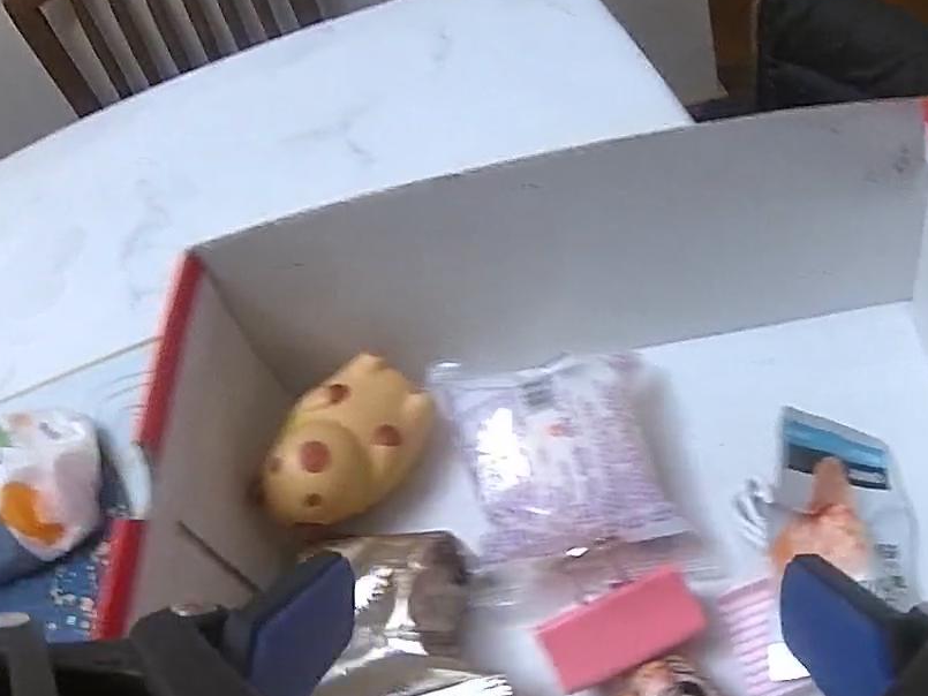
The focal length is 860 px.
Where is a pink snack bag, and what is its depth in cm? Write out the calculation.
Position in the image: (563, 461)
Endpoints: (470, 477), (643, 426)
Apparent size = √((643 - 470)² + (477 - 426)²) = 180 px
Physical size ≈ 6.3 cm
Depth = focal length × physical size / apparent size = 860 × 6.3 / 180 = 30.1 cm
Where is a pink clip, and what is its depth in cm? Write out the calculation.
Position in the image: (620, 622)
Endpoints: (550, 663), (695, 594)
Apparent size = √((695 - 550)² + (663 - 594)²) = 161 px
Physical size ≈ 5.1 cm
Depth = focal length × physical size / apparent size = 860 × 5.1 / 161 = 27.2 cm
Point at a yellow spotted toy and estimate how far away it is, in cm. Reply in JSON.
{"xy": [349, 438], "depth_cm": 30.8}
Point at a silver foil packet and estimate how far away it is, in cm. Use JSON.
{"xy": [395, 651], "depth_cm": 25.8}
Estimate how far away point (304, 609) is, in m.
0.120
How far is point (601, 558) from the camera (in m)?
0.299
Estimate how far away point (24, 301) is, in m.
0.491
